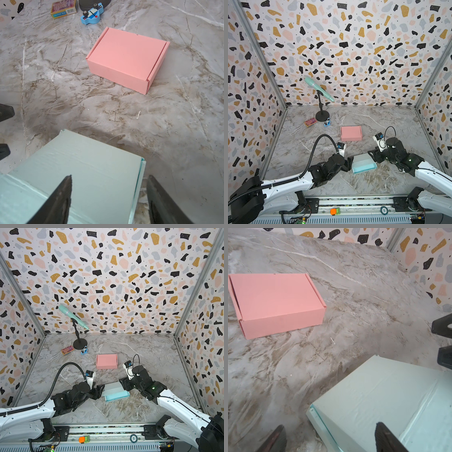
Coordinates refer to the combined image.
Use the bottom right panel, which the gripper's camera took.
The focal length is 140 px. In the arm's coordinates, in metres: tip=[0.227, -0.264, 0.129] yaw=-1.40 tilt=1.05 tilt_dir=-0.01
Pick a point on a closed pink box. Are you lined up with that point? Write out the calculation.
Closed pink box: pixel (275, 303)
Where the gripper would land if it went straight down: (303, 440)
Offset right in the image ≈ -0.074 m
Offset up in the image ≈ 0.191 m
Image right, in the arm's axes = (cos(yaw), sin(yaw)) = (cos(-1.40), sin(-1.40)) = (0.170, -0.985)
Image up, in the arm's axes = (-sin(yaw), cos(yaw)) = (0.985, 0.170)
Move = offset right · image right + offset up · image up = -0.074 · (0.170, -0.985) + 0.191 · (0.985, 0.170) = (0.176, 0.105) m
Goal = tip + move = (0.227, -0.264) + (0.176, 0.105) = (0.403, -0.159) m
Distance to move = √(0.176² + 0.105²) = 0.205 m
Lined up (within 0.02 m)? 0.205 ≥ 0.02, so no
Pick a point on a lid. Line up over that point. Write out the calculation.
Lid: pixel (380, 395)
Where the gripper would land if it went straight down: (303, 440)
Offset right in the image ≈ 0.075 m
Offset up in the image ≈ 0.041 m
Image right, in the arm's axes = (cos(yaw), sin(yaw)) = (cos(-1.40), sin(-1.40)) = (0.170, -0.985)
Image up, in the arm's axes = (-sin(yaw), cos(yaw)) = (0.985, 0.170)
Move = offset right · image right + offset up · image up = 0.075 · (0.170, -0.985) + 0.041 · (0.985, 0.170) = (0.053, -0.067) m
Goal = tip + move = (0.227, -0.264) + (0.053, -0.067) = (0.280, -0.331) m
Distance to move = √(0.053² + (-0.067)²) = 0.085 m
Already lined up (within 0.02 m)? 0.085 ≥ 0.02, so no
